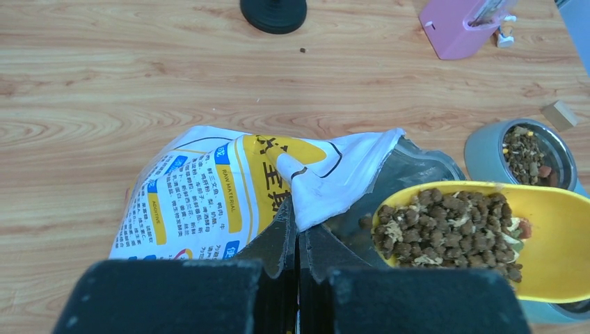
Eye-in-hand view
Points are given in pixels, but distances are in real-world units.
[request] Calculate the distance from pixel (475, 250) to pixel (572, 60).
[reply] About 0.70 metres.
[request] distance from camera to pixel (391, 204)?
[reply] About 0.17 metres.
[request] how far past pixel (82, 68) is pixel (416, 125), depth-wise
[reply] About 0.08 metres.
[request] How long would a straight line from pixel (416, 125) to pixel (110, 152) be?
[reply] About 0.44 metres.
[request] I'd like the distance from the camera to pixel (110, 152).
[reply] About 0.38 metres.
